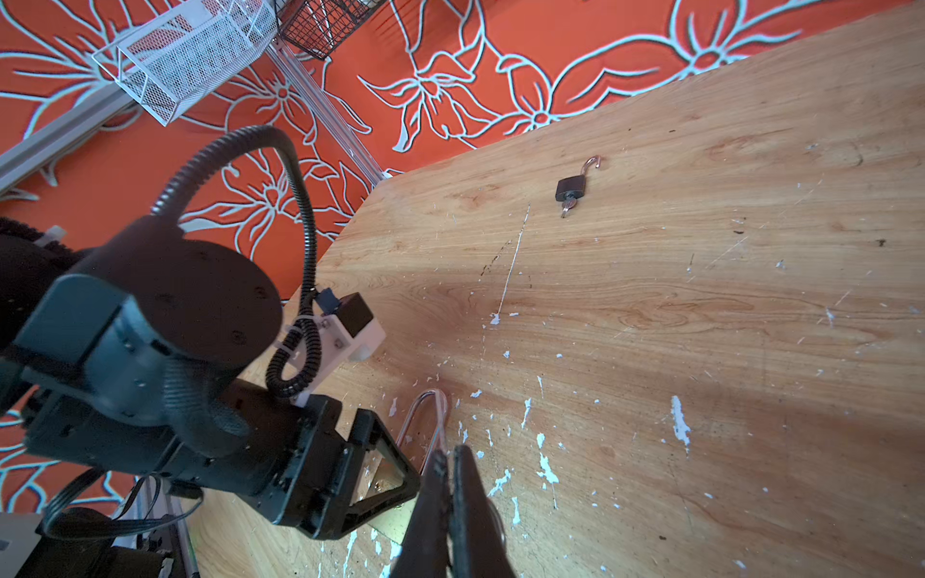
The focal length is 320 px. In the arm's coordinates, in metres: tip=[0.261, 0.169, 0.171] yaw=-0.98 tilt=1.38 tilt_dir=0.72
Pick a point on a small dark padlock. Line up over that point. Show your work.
Small dark padlock: at (570, 191)
Where the gripper would land: (604, 569)
Error right in the picture ≈ 0.082 m (as if seen from straight overhead; perspective puts the point's pixel left of the landing spot)
Error up in the picture ≈ 0.317 m
Picture right, in the arm's axes = (cos(yaw), sin(yaw)) = (cos(-0.98), sin(-0.98)) = (0.557, -0.830)
Picture up, in the arm's axes = (-sin(yaw), cos(yaw)) = (0.830, 0.557)
Move = error right · picture right + error up · picture up = 0.082 · (0.557, -0.830) + 0.317 · (0.830, 0.557) = (0.309, 0.109) m
New position = tip + move = (0.261, 0.169) + (0.309, 0.109) = (0.570, 0.278) m
Distance to move = √(0.309² + 0.109²) = 0.328 m
Lined up to begin with (within 0.02 m)? 0.328 ≥ 0.02, so no
